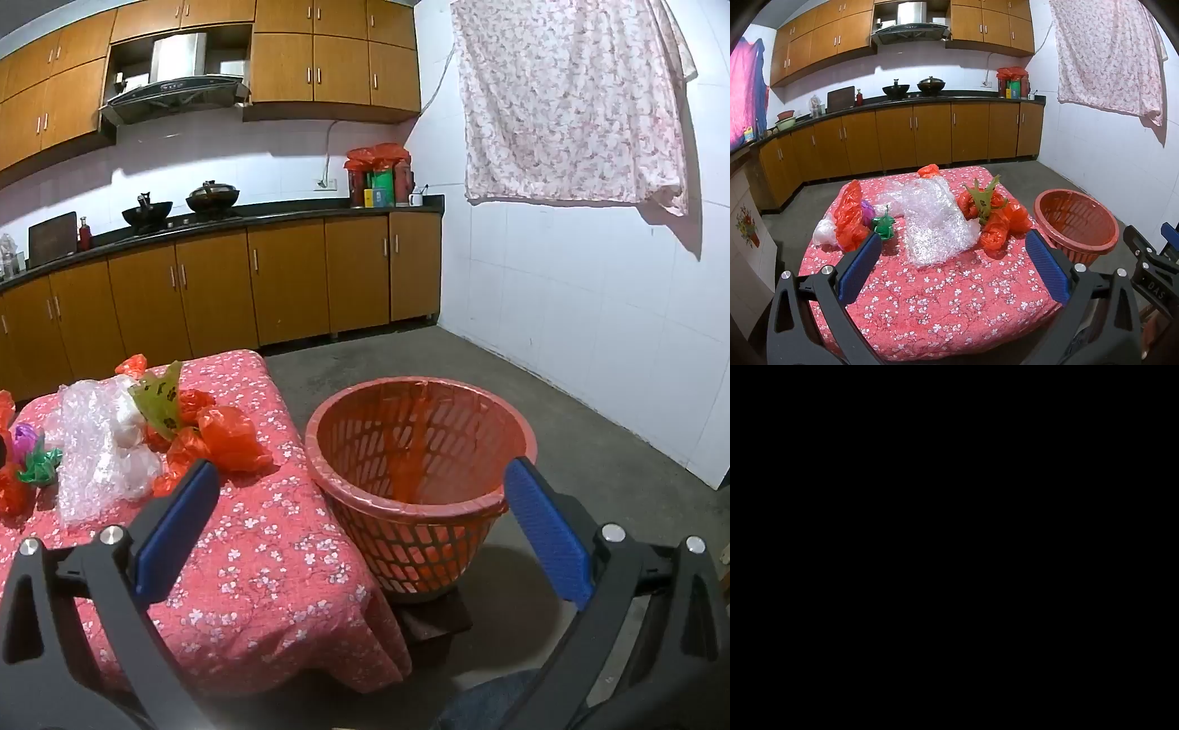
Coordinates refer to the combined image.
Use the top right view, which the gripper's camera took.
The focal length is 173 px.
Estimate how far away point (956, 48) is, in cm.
175.8
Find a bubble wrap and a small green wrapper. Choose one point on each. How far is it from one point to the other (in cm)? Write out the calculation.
Bubble wrap: pixel (932, 222), depth ≈ 30.5 cm
Small green wrapper: pixel (883, 226), depth ≈ 32.0 cm
Offset in the image plane ≈ 10.5 cm
Depth offset = 32.0 − 30.5 = 1.5 cm
Total distance = √(offset in the image plane² + depth offset²) = √(10.5² + 1.5²) = 10.6 cm
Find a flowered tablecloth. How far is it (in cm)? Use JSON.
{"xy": [943, 303], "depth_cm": 21.0}
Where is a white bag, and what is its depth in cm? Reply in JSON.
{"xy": [824, 233], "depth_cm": 27.5}
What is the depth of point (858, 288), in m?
0.069
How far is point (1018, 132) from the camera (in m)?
1.885
